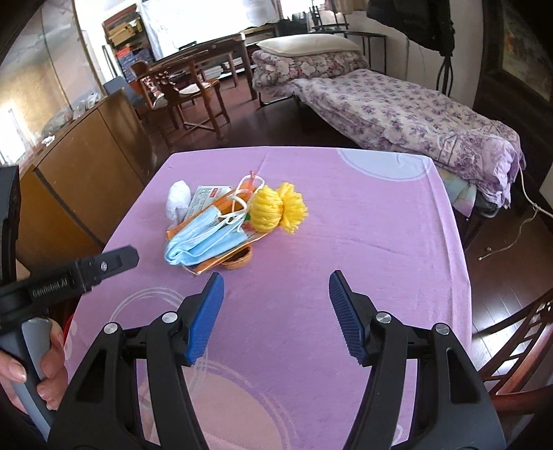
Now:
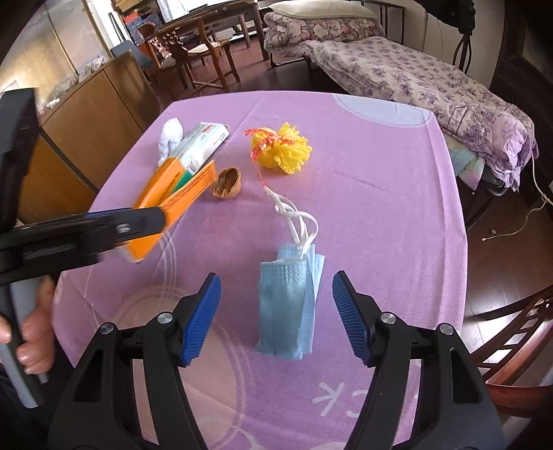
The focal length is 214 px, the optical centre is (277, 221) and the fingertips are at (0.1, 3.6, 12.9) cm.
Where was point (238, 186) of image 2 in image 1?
[248, 258]
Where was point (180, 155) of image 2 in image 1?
[190, 222]
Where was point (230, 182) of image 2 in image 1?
[240, 253]
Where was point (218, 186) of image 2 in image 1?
[228, 257]
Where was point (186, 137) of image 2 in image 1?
[194, 202]
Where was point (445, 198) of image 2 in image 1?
[450, 250]
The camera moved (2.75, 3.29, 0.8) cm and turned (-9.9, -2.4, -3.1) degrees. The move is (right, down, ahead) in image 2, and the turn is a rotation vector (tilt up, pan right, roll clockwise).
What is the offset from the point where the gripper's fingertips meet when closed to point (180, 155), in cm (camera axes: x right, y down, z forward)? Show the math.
Match in image 1: (190, 222)
Lens distortion: too large to triangulate
Depth ≈ 21.4 cm
Right of the camera ≈ -10.8 cm
Down from the camera ≈ -7.5 cm
Offset = (right, down, depth) − fingertips = (-10.8, -7.5, 21.4) − (0.1, 3.6, 12.9) = (-10.9, -11.1, 8.5) cm
Between the fingers? no
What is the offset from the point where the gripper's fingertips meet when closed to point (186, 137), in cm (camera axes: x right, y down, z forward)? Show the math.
Match in image 1: (194, 202)
Lens distortion: too large to triangulate
Depth ≈ 23.5 cm
Right of the camera ≈ -11.4 cm
Down from the camera ≈ -10.6 cm
Offset = (right, down, depth) − fingertips = (-11.4, -10.6, 23.5) − (0.1, 3.6, 12.9) = (-11.5, -14.2, 10.6) cm
Between the fingers? no
